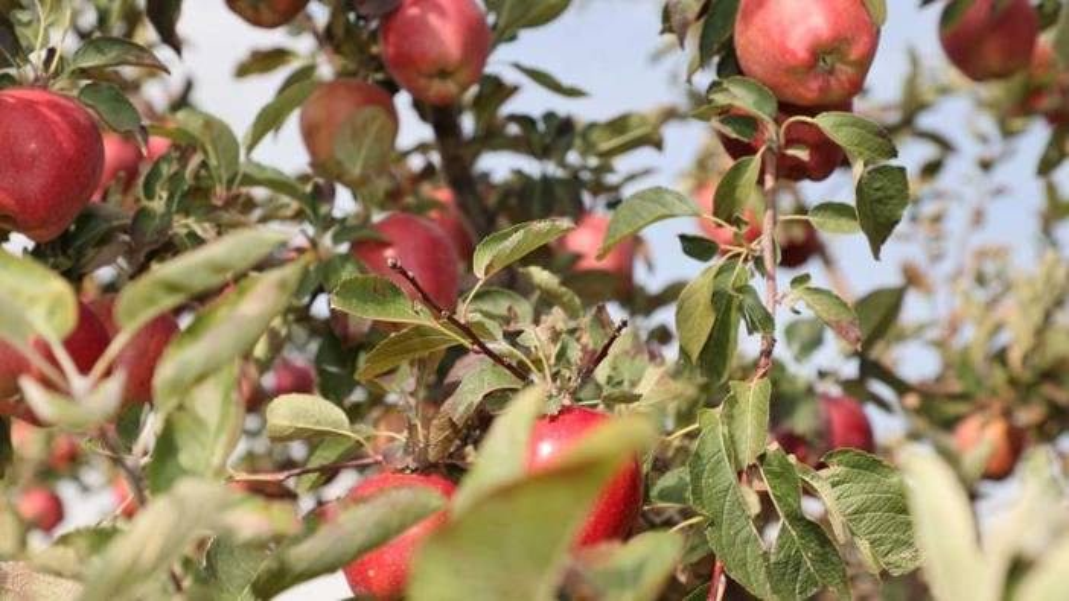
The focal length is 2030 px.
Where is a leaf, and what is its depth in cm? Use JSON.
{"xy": [192, 274], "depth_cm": 77.3}
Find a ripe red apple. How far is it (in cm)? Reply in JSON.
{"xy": [612, 493], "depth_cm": 106.4}
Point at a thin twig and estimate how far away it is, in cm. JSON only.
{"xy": [456, 321], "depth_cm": 112.5}
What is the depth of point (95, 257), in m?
1.365
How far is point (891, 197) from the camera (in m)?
1.214
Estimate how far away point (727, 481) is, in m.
1.117
